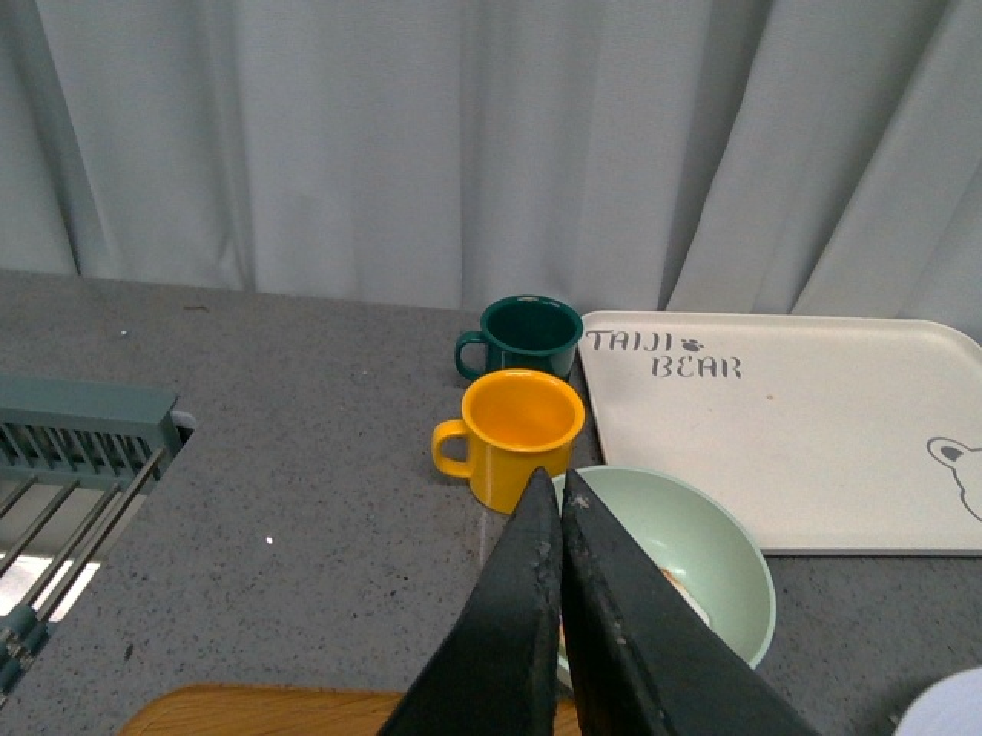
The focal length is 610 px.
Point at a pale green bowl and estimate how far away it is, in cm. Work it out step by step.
Position in the image: (717, 552)
Endpoints: (632, 468), (773, 632)
Size in pixels = √((773 - 632)² + (632 - 468)²) = 216 px
Actual size ≈ 11.1 cm
Distance = focal length × actual size / size in pixels = 610 × 11.1 / 216 = 31.3 cm
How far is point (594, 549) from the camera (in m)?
0.078
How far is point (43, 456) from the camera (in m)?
0.483
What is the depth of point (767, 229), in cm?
53.0
